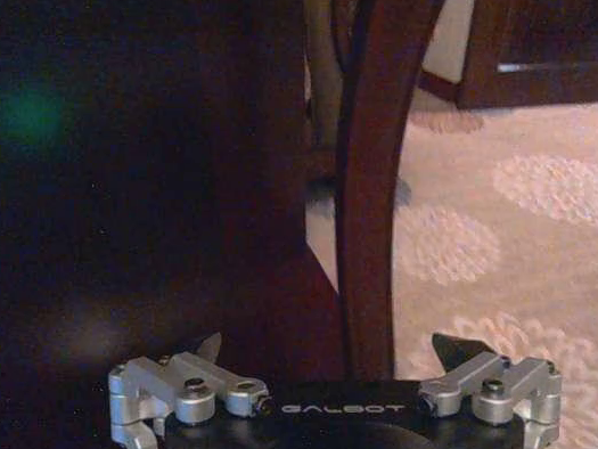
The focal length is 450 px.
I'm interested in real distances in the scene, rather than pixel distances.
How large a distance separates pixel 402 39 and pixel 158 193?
18.19 inches

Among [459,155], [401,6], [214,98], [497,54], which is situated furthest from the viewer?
[497,54]

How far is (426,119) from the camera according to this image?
183.8cm

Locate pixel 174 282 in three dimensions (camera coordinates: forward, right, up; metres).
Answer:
(0.765, -0.213, -0.099)

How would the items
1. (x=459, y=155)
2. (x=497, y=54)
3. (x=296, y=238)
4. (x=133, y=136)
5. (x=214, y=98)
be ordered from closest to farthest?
(x=133, y=136) → (x=214, y=98) → (x=296, y=238) → (x=459, y=155) → (x=497, y=54)

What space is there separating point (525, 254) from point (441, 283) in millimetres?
255

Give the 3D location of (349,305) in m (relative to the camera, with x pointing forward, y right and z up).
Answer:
(0.578, 0.065, -0.106)

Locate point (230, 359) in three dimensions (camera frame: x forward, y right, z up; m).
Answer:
(0.757, -0.117, -0.231)

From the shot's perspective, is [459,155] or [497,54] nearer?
[459,155]

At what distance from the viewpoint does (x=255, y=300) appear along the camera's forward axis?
865 mm

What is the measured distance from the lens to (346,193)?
0.50 metres

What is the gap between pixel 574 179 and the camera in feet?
4.58

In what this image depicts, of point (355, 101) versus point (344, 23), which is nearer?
point (355, 101)

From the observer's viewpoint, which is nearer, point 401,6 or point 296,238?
point 401,6

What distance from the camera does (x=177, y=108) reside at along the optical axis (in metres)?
0.70

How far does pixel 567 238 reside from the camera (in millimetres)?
1133

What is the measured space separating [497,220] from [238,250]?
2.413ft

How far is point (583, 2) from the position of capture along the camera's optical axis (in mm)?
1754

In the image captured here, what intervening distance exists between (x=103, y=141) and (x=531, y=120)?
5.705 ft

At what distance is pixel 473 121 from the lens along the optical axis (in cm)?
181.5

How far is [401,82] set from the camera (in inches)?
17.05

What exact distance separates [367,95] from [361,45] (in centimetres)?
5.1

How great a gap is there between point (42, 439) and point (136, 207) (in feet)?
1.19
